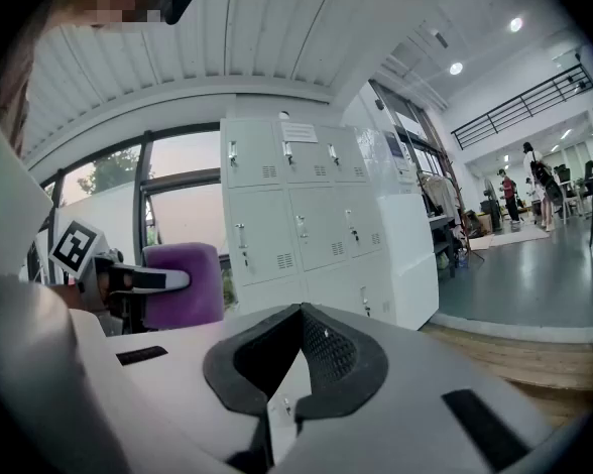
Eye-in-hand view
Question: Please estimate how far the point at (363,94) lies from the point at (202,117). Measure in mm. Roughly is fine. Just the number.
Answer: 2358

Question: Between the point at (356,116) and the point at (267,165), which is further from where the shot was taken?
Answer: point at (356,116)

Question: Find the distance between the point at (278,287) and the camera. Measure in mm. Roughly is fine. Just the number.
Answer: 654

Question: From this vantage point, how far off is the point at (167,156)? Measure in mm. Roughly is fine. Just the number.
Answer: 1121

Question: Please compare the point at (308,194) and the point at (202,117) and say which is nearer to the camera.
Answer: point at (308,194)

